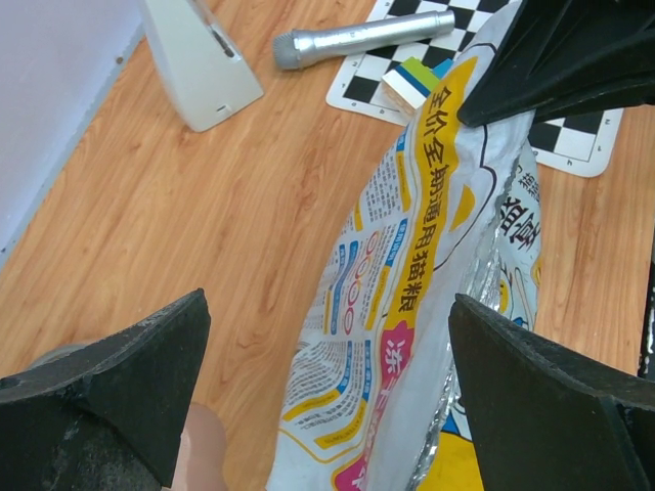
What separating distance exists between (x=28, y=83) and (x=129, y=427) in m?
0.62

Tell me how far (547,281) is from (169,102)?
523 mm

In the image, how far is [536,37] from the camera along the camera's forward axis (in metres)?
0.21

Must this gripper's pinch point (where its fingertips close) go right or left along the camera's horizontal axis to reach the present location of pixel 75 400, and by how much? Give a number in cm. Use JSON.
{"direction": "left", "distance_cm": 4.1}

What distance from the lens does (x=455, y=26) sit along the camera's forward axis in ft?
1.91

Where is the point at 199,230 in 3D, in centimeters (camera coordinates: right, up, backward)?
(-15.2, 1.7, -52.6)

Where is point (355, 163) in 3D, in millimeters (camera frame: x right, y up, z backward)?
(34, 98, -527)

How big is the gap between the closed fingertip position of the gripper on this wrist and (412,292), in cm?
8.1

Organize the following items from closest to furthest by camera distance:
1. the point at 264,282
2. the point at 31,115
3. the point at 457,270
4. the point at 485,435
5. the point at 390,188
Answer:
the point at 485,435
the point at 457,270
the point at 390,188
the point at 264,282
the point at 31,115

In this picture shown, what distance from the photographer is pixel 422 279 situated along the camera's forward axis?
0.22 m

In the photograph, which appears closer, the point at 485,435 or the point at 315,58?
the point at 485,435

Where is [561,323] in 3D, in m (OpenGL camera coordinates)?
(0.228, -0.076, -0.425)

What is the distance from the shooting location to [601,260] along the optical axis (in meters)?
0.44

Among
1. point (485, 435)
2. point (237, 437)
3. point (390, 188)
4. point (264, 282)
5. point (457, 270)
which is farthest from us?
point (264, 282)

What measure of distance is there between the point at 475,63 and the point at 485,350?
18.6 cm

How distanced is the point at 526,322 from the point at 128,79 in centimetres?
61.5

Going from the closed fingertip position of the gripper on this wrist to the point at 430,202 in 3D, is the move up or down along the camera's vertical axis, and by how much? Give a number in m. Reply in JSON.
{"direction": "up", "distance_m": 0.042}

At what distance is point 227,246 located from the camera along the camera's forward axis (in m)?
0.51

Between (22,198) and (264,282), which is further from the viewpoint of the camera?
(22,198)

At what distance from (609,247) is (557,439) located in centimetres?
44.4

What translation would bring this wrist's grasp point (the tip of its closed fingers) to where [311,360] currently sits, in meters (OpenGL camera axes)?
(-0.011, -0.061, -0.159)

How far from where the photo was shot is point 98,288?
51.6 cm

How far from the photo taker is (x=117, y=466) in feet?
0.28

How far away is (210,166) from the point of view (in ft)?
1.83

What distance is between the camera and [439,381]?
16.2 centimetres

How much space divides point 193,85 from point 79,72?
0.708 ft

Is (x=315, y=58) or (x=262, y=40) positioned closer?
(x=315, y=58)
